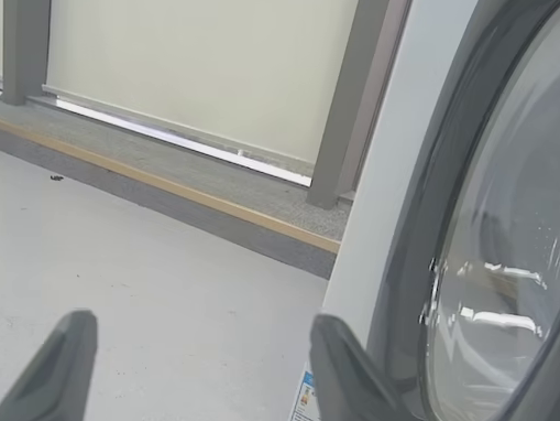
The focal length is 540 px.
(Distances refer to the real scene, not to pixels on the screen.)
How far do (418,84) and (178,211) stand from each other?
1.175m

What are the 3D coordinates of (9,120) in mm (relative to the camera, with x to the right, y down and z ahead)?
(-952, -319, 1855)

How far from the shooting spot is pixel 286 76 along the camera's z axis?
173.2 centimetres

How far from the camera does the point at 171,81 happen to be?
6.237 ft

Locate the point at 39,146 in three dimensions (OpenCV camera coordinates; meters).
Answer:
(-0.817, -0.221, 1.794)

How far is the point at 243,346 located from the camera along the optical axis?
1.052 metres

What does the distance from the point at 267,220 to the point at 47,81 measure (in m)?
1.210

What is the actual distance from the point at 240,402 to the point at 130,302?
14.32 inches

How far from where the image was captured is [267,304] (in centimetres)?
124.6

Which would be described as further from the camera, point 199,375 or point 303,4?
point 303,4

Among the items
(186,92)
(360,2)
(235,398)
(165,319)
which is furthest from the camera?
(186,92)

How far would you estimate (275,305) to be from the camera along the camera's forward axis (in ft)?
4.080

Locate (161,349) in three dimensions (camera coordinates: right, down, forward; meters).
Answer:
(-0.220, 0.258, 0.973)

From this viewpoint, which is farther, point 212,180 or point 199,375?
point 212,180

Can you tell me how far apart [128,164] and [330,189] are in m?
0.623

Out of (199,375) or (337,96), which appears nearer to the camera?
(199,375)

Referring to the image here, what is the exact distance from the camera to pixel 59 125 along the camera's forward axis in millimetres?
1923

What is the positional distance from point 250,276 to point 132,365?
50.1 cm

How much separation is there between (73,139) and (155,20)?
1.596 ft

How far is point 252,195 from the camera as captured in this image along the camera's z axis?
5.337 ft

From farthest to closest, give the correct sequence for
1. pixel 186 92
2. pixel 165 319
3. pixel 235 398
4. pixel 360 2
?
pixel 186 92 > pixel 360 2 > pixel 165 319 > pixel 235 398

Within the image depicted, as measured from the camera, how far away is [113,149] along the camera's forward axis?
1.790 m

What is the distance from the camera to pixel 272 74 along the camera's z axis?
1.748m
